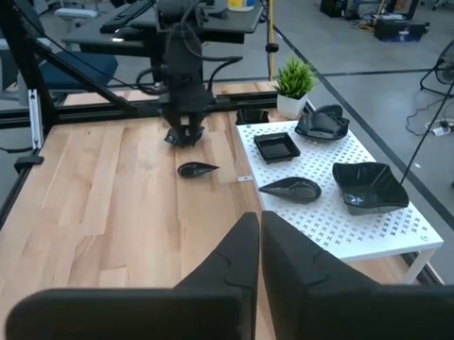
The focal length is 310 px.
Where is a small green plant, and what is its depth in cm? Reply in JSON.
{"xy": [295, 76], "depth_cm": 81.0}
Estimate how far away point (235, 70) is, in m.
3.070
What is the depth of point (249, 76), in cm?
296.2
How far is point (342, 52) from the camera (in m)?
3.714
